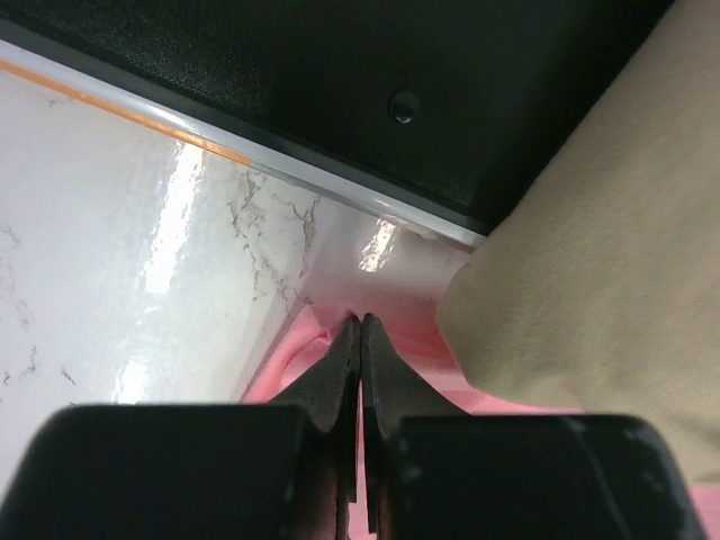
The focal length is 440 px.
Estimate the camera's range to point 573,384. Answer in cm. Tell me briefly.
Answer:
Looking through the camera, point 573,384 is about 12.2 cm away.
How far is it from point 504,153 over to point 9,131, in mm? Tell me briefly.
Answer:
From point 504,153 to point 9,131 it is 140 mm.
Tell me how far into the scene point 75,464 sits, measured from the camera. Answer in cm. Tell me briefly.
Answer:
From where the picture was taken, point 75,464 is about 3.1 cm away.
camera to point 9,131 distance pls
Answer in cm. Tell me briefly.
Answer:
The estimated depth of point 9,131 from the camera is 12.6 cm.
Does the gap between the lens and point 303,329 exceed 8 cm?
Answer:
yes
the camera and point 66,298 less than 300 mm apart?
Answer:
yes
